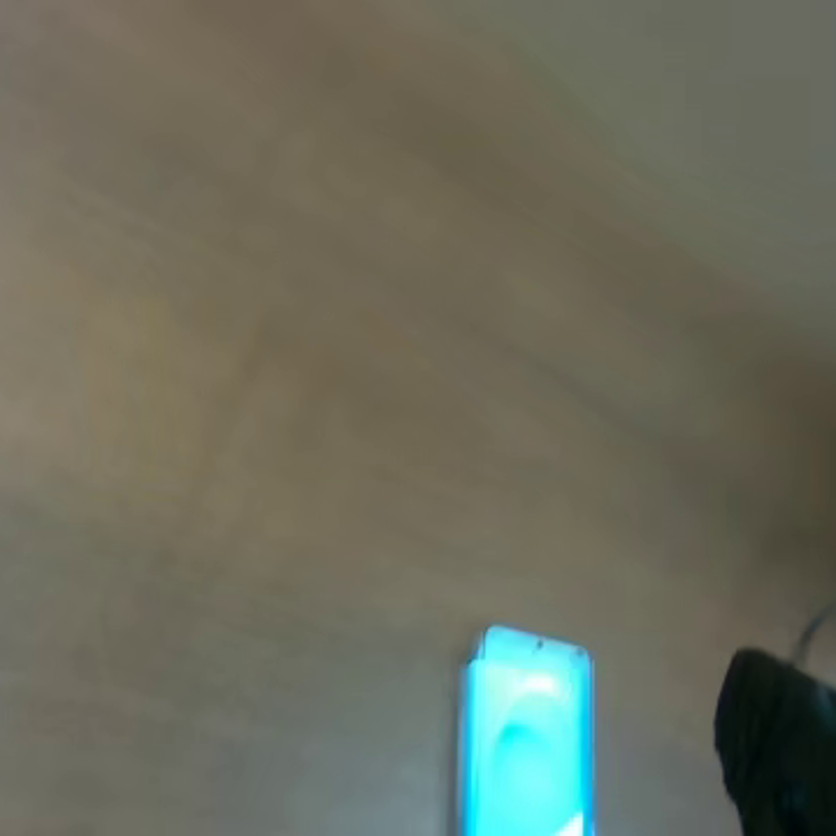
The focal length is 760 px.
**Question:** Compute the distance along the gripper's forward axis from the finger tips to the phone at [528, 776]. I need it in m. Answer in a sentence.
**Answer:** The remaining forward travel before the fingers are even with the phone at [528, 776] is 0.151 meters.

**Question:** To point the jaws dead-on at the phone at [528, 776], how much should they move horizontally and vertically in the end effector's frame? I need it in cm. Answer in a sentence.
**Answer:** The in-plane displacement from the gripper axis to the phone at [528, 776] amounts to 7.0 centimeters to the right and 20.7 centimeters down.

